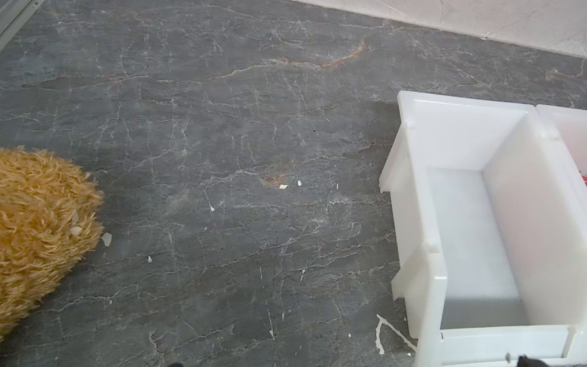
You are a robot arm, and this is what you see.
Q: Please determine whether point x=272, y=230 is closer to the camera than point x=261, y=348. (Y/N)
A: N
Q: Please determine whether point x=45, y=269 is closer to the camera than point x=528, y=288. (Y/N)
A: Y
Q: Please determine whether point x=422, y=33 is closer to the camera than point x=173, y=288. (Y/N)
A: N
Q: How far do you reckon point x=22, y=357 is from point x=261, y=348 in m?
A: approximately 0.135m
